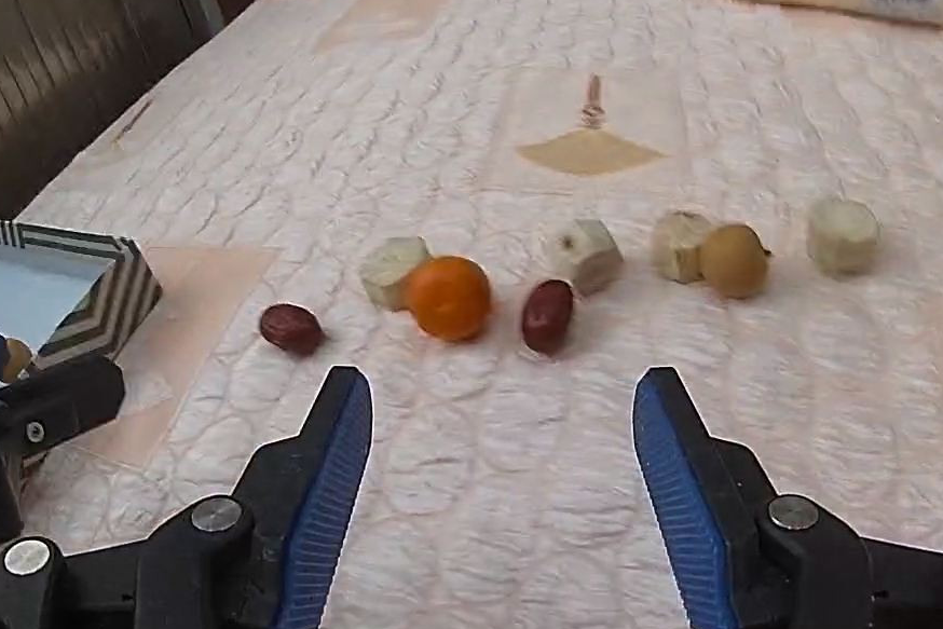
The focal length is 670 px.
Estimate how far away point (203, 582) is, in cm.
6.4
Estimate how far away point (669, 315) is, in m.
0.243
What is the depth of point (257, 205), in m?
0.358
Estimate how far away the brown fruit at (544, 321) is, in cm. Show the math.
Real size ≈ 2.7 cm
Edge pixels: (537, 351), (555, 279)
Size in the image = √((555 - 537)² + (351 - 279)²) = 74 px
Distance = focal length × real size / size in the image = 670 × 2.7 / 74 = 24.4 cm
